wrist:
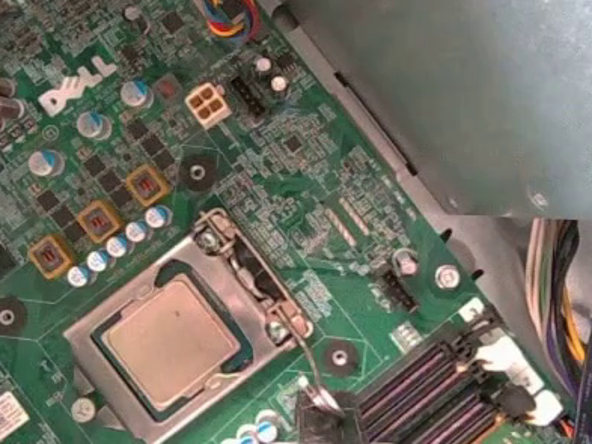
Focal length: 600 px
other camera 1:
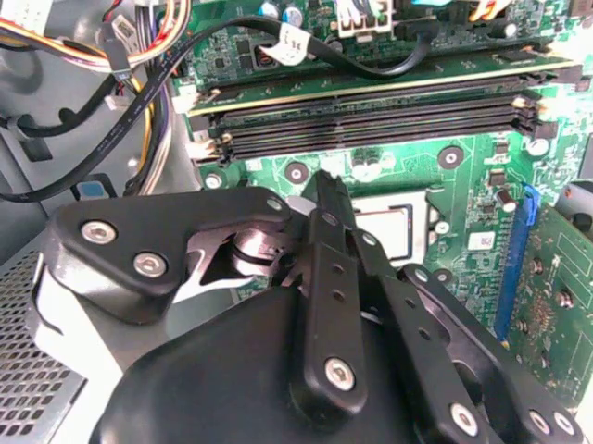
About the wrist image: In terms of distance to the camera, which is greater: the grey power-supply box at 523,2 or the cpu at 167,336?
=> The cpu
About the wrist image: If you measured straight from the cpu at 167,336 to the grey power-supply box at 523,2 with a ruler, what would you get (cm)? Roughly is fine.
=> 14 cm
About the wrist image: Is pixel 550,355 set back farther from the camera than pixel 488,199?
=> Yes
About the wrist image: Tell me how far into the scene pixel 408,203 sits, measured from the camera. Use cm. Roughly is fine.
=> 20 cm
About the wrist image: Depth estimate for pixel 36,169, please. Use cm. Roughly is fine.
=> 18 cm
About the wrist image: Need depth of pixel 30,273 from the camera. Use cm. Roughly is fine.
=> 19 cm
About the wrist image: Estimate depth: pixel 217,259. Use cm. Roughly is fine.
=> 19 cm
